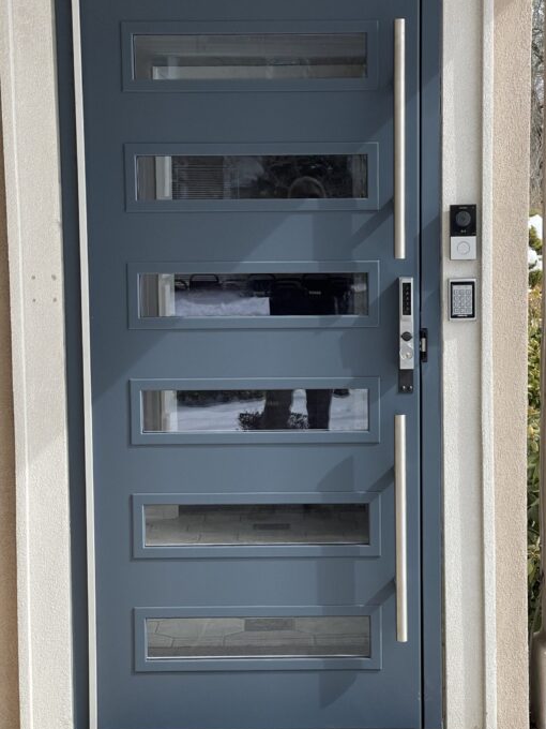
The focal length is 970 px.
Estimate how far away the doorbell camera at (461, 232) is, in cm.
293.6
